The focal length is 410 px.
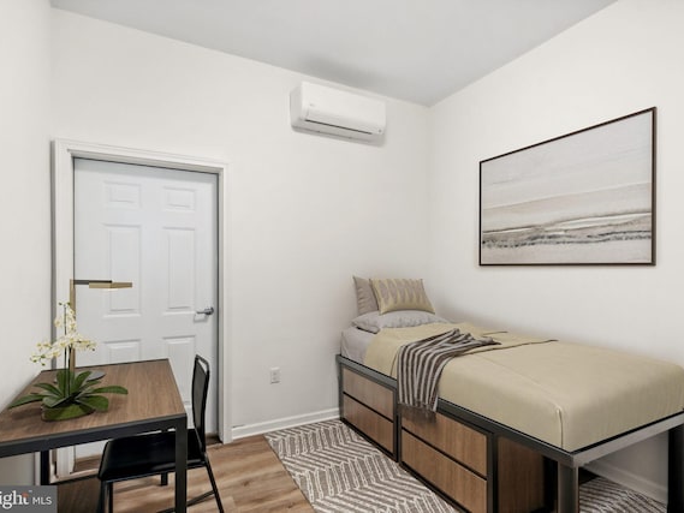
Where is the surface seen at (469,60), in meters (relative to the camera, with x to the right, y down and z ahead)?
(0.97, -1.48, 3.04)

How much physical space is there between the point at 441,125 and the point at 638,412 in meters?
2.79

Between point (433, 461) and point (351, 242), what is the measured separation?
1823 mm

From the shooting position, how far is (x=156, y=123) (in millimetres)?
2782

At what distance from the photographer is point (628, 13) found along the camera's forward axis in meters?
2.27

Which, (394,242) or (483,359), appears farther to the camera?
(394,242)

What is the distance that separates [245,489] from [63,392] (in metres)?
1.20

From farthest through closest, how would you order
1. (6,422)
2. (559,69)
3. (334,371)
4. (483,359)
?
1. (334,371)
2. (559,69)
3. (483,359)
4. (6,422)

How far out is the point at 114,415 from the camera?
4.92 feet

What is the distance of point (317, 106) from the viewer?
3.08 m

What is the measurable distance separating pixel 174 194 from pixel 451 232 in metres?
2.27

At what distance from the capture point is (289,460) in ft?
8.62

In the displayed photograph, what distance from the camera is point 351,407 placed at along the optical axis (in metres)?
3.11

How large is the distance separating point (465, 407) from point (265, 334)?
1.65m

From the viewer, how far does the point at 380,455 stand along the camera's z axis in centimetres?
264

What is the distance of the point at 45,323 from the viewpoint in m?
2.32

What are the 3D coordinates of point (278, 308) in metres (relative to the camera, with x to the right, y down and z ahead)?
(-0.49, 0.40, 3.16)

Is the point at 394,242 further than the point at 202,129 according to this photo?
Yes

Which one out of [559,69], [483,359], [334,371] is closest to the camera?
[483,359]

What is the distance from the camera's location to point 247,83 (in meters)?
3.08

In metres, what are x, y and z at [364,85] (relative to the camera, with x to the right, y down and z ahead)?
(0.20, -1.45, 3.47)

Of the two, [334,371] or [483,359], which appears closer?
[483,359]

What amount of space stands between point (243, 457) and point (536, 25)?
134 inches
